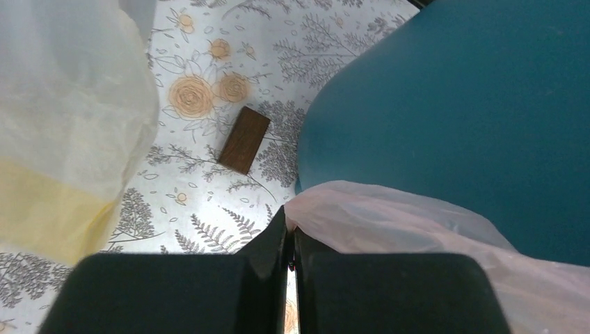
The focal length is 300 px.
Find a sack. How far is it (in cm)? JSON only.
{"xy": [78, 94], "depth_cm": 10.4}
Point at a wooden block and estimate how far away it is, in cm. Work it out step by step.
Position in the image: (244, 139)
Edges: (231, 168), (256, 112)
Size in pixels = √((256 - 231)² + (168 - 112)²) = 61 px
Actual size ≈ 5.9 cm
Depth = focal length · actual size / size in pixels = 300 · 5.9 / 61 = 29.0 cm
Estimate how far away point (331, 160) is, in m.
0.232
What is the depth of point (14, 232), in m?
0.097
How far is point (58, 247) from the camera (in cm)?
10.3
